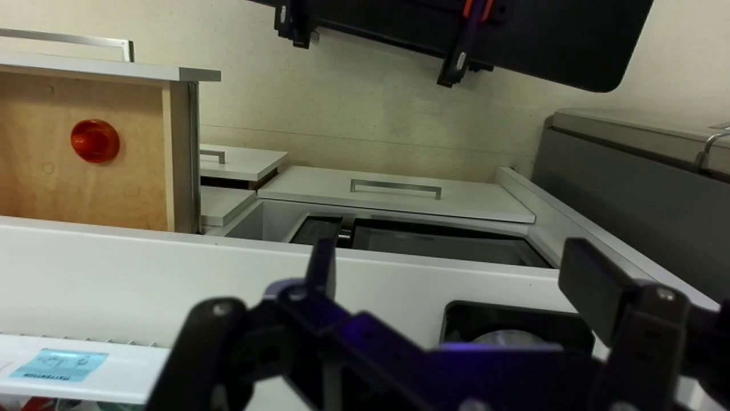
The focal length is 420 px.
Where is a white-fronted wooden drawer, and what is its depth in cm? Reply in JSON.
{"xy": [308, 184], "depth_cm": 115.8}
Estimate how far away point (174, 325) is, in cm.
64.8
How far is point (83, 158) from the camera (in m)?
0.746
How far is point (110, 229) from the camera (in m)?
0.634
